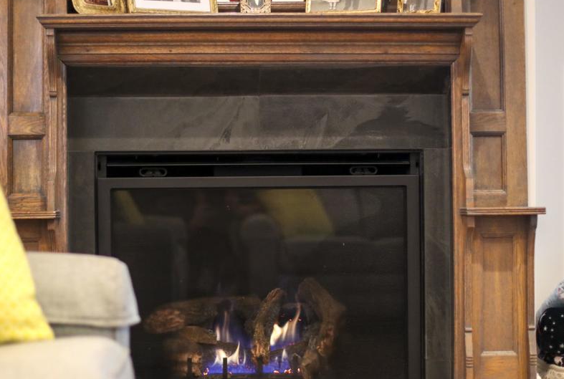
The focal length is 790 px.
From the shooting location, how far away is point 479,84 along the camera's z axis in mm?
2309

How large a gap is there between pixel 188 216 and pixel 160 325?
334 mm

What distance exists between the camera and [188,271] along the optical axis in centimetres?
231

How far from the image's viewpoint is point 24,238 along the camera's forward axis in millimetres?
2176

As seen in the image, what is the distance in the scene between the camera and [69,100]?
225cm

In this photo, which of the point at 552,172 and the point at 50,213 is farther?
the point at 552,172

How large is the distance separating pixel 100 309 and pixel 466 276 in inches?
51.4

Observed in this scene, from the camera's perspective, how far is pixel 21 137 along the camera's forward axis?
2217 millimetres

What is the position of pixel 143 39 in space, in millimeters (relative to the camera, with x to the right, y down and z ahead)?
(-376, -409, 2129)

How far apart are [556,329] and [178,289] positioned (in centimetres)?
110

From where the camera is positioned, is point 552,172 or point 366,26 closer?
point 366,26

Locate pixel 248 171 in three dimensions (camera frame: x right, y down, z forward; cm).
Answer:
(-10, -5, 233)

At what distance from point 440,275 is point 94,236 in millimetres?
1016

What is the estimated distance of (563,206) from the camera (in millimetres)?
2632

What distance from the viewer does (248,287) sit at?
7.65 ft

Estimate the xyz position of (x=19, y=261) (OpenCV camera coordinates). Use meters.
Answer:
(-0.41, 0.11, 1.21)

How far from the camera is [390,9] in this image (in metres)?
2.32

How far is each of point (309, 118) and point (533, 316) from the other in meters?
0.85

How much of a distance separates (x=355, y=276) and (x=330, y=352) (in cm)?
24

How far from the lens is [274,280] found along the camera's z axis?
2337 mm
